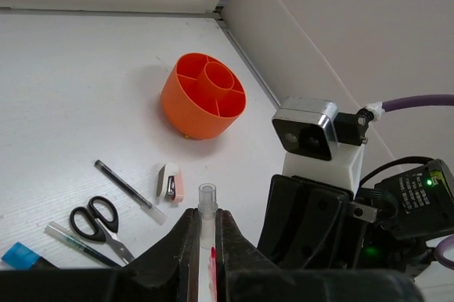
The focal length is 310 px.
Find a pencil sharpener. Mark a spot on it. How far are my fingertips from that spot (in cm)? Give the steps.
Where the fingertips would meet: at (210, 215), depth ≈ 14.9 cm
Pencil sharpener: at (170, 181), depth ≈ 51.0 cm
Forward = object depth - fingertip depth = 51.0 - 14.9 = 36.1 cm
Right of the fingertips ≈ -8.0 cm
Down from the fingertips ≈ -1.8 cm
Total distance = √(forward² + right² + down²) = √(36.1² + (-8.0)² + (-1.8)²) = 37.0 cm
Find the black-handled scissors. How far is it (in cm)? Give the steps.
Location: (106, 228)
Edge pixels: (98, 242), (117, 211)
Apparent size = √((117 - 98)² + (242 - 211)²) = 36 px
Real size ≈ 5.1 cm
Depth = focal length × real size / apparent size = 310 × 5.1 / 36 = 43.9 cm
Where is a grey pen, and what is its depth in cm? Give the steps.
Location: (158, 216)
Edge pixels: (96, 161), (164, 221)
Apparent size = √((164 - 96)² + (221 - 161)²) = 91 px
Real size ≈ 14.1 cm
Depth = focal length × real size / apparent size = 310 × 14.1 / 91 = 48.0 cm
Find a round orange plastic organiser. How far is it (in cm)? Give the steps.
Location: (203, 97)
Edge pixels: (173, 123), (228, 68)
Apparent size = √((228 - 173)² + (123 - 68)²) = 78 px
Real size ≈ 14.3 cm
Depth = focal length × real size / apparent size = 310 × 14.3 / 78 = 56.8 cm
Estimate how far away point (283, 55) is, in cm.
82.3
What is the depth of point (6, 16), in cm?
50.5
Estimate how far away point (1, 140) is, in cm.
41.7
